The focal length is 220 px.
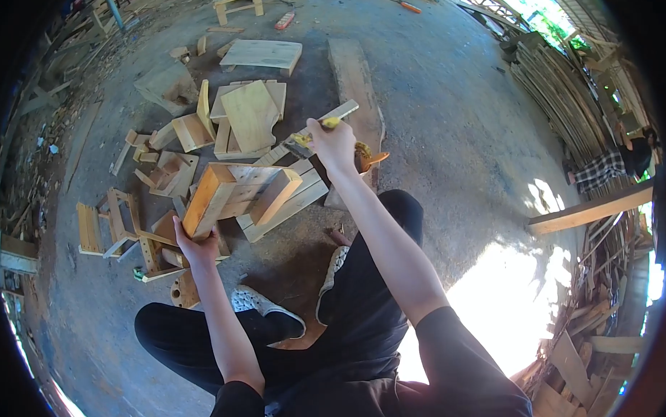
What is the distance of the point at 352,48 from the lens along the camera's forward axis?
3.089ft

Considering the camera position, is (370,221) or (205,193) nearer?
(370,221)

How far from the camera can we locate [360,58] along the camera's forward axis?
0.927 metres

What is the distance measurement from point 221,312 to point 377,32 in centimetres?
166.5

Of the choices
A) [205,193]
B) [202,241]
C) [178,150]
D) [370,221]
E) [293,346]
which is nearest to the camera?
[370,221]

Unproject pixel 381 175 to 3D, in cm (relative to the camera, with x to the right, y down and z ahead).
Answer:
(19.9, -13.7, 89.6)

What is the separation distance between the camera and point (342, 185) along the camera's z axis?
0.350 meters

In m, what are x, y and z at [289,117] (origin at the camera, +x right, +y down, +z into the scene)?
(-0.181, -0.382, 0.863)

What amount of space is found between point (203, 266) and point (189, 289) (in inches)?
13.74

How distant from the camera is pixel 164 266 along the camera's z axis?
2.163 feet

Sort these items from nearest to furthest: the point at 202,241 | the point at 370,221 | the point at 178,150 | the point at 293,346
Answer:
the point at 370,221 → the point at 202,241 → the point at 293,346 → the point at 178,150

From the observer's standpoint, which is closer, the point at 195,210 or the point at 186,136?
the point at 195,210

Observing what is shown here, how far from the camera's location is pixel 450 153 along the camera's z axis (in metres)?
0.982

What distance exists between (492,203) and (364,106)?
83.8 cm

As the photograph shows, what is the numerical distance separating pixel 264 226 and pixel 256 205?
0.088m

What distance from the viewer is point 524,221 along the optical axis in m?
1.015

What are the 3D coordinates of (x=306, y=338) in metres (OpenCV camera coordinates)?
(-0.096, 0.475, 0.711)

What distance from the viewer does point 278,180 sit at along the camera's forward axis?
0.600m

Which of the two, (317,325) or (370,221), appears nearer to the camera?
(370,221)

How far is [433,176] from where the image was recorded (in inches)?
36.86

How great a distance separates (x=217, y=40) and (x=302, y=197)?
1185 millimetres

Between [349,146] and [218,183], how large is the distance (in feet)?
0.809

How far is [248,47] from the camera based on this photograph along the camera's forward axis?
865 millimetres
